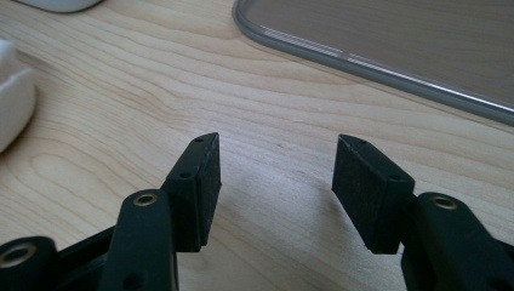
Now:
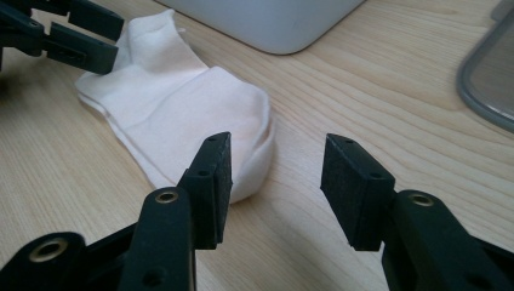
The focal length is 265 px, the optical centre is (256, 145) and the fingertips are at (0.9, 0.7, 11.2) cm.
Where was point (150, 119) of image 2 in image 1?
out of view
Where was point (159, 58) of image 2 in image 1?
out of view
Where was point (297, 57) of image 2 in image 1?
[89, 13]
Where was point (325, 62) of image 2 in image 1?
[118, 14]
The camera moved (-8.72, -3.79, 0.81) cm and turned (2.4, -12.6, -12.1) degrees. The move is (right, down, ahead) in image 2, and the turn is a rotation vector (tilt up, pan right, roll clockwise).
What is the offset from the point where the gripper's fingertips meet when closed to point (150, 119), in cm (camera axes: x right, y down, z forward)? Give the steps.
In image 1: out of view, so can't triangulate
Estimated depth ≈ 17.8 cm
Right of the camera = (x - centre x) * depth / focal length = (150 - 256) * 17.8 / 265 = -7.1 cm
Down from the camera = (y - centre y) * depth / focal length = (119 - 145) * 17.8 / 265 = -1.7 cm
Offset = (right, down, depth) - fingertips = (-7.1, -1.7, 17.8) - (0.9, 0.7, 11.2) = (-8.0, -2.4, 6.6) cm
Between the fingers? no
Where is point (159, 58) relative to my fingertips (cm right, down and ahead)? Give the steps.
In image 1: out of view, so can't triangulate
Estimated depth ≈ 19.2 cm
Right of the camera = (x - centre x) * depth / focal length = (159 - 256) * 19.2 / 265 = -7.0 cm
Down from the camera = (y - centre y) * depth / focal length = (58 - 145) * 19.2 / 265 = -6.3 cm
Offset = (right, down, depth) - fingertips = (-7.0, -6.3, 19.2) - (0.9, 0.7, 11.2) = (-7.9, -7.0, 8.0) cm
Between the fingers? no
